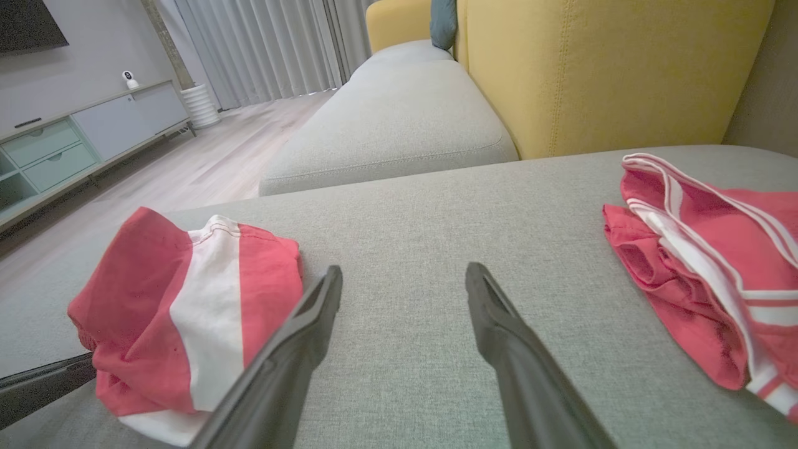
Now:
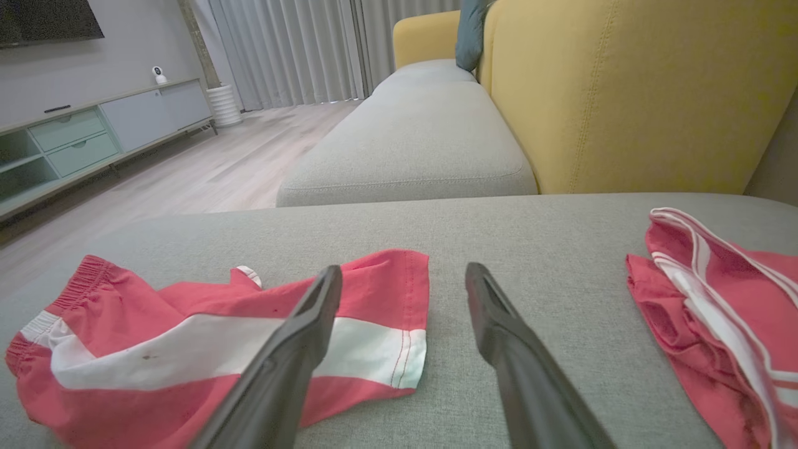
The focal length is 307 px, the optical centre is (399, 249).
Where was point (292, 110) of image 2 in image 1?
[270, 105]
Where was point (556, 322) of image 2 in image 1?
[536, 273]
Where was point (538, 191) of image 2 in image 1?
[519, 158]
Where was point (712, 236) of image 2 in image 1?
[684, 176]
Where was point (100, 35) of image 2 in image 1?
[64, 42]
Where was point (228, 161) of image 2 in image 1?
[209, 161]
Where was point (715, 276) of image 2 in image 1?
[689, 215]
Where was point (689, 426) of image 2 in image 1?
[669, 357]
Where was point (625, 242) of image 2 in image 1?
[602, 195]
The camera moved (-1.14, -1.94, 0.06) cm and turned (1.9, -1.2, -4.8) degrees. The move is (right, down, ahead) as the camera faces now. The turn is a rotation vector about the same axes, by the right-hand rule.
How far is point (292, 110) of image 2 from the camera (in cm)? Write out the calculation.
In image 1: (270, 105)
Lens distortion: small
Without the rotation = (270, 105) rotated by (-1.9, 1.2, 4.8) degrees = (291, 109)
Parallax in x = 291 - 292 = -1 px, too small to triangulate
Estimated depth ~ 347.8 cm
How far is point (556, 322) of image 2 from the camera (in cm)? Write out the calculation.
In image 1: (536, 273)
Lens distortion: small
Without the rotation = (536, 273) rotated by (-1.9, 1.2, 4.8) degrees = (541, 295)
Parallax in y = 295 - 322 = -27 px
Pixels from centre = 295 - 249 = 46 px
Depth = (focal length * move down - pixels from centre * move ahead) / parallax = (307 * (-1.94) - 46 * 0.06) / (-27) = (-595.58 - 2.76) / (-27) = -598.34 / (-27) = 22.2 cm
